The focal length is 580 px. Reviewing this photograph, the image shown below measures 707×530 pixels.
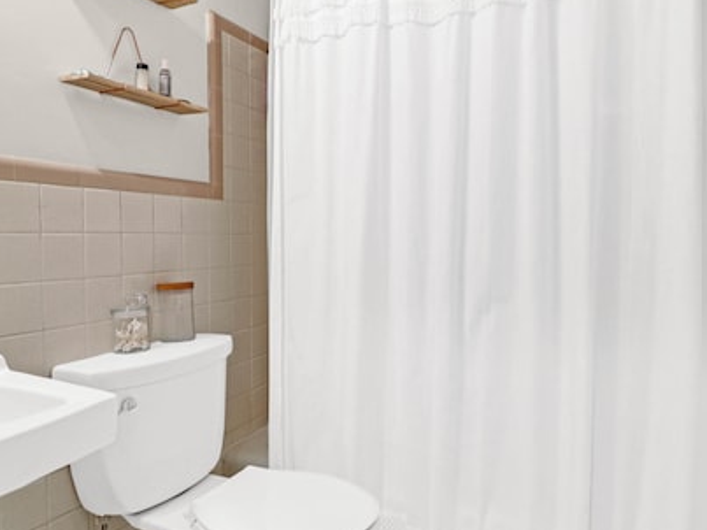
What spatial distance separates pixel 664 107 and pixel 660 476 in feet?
2.81

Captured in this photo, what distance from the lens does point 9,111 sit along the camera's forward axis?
1222 millimetres

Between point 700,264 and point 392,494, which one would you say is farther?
point 392,494

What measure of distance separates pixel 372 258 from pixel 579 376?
627 mm

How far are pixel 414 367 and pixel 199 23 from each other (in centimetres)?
122

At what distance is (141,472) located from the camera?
134 centimetres

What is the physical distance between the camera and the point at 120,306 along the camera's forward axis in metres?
1.47

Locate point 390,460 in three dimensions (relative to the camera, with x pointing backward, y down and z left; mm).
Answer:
(-1664, 552, -103)

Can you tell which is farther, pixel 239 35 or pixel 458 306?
pixel 239 35

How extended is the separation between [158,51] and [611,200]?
1271 millimetres

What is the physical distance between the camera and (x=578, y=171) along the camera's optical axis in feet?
4.62

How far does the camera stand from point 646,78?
4.50 ft

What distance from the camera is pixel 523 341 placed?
1.49 metres

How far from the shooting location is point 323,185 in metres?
1.73

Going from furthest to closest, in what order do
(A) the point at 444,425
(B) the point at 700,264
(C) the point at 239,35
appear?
1. (C) the point at 239,35
2. (A) the point at 444,425
3. (B) the point at 700,264

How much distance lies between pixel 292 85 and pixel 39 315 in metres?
0.98

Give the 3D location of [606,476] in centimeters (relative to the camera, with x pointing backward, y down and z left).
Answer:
(-145, 52, -62)

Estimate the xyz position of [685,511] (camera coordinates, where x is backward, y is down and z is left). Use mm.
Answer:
(-1359, 558, -752)

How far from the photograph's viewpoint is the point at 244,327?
2009mm

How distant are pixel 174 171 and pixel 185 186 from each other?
6cm

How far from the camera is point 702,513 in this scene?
4.48 ft

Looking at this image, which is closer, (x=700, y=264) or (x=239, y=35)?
(x=700, y=264)

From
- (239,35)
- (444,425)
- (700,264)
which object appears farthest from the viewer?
(239,35)
